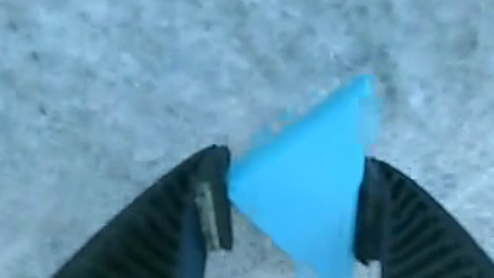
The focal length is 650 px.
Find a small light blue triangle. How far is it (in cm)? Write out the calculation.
Position in the image: (297, 185)
Endpoints: (229, 172), (357, 191)
Size in the image = √((357 - 229)² + (191 - 172)²) = 129 px
True size ≈ 2.3 cm
Distance = focal length × true size / size in the image = 650 × 2.3 / 129 = 11.6 cm
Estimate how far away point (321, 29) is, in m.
0.128
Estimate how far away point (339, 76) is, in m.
0.133
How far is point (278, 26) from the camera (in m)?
0.128
